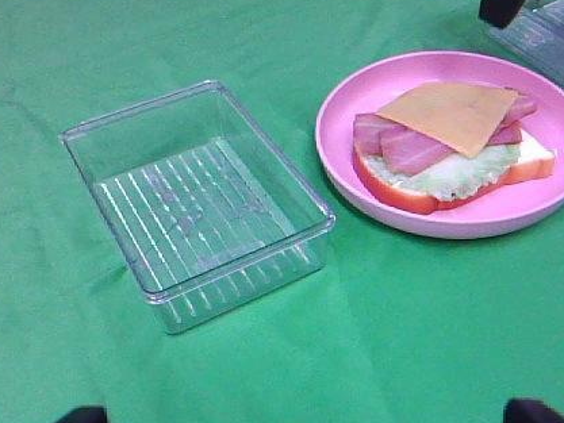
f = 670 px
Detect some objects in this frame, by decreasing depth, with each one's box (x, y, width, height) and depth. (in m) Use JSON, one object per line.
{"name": "cheese slice", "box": [377, 82, 141, 76], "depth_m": 0.516}
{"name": "clear plastic container", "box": [61, 81, 274, 253], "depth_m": 0.506}
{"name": "bread slice", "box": [353, 130, 203, 85], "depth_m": 0.504}
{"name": "ham slice", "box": [353, 93, 184, 83], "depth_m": 0.503}

